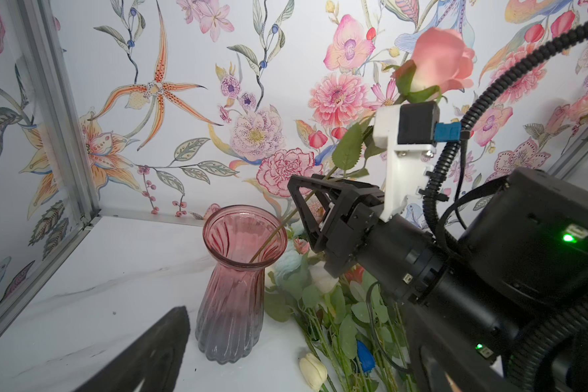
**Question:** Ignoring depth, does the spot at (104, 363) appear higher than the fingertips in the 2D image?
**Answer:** No.

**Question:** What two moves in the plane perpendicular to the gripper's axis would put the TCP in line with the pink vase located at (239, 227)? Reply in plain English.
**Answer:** Aligning the claw with the pink vase located at (239, 227) in the gripper frame takes 0.076 m left and 0.082 m down.

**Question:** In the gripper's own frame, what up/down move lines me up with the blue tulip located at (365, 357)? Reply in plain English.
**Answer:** The gripper's vertical error to the blue tulip located at (365, 357), expressed in its own frame, is 0.300 m down.

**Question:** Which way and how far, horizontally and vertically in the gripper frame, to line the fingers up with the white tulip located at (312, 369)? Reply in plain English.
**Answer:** To line the gripper up with the white tulip located at (312, 369) in its own frame, it should move 0.022 m right and 0.280 m down.

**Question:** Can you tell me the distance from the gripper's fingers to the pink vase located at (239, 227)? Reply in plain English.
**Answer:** The separation between the fingertips and the pink vase located at (239, 227) measures 0.215 m.

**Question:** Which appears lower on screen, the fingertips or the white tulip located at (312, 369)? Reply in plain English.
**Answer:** The white tulip located at (312, 369) is lower in the picture.

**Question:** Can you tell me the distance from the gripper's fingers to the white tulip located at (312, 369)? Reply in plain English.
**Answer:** The separation between the fingertips and the white tulip located at (312, 369) measures 0.307 m.

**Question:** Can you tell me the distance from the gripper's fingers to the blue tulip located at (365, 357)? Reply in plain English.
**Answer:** The separation between the fingertips and the blue tulip located at (365, 357) measures 0.353 m.

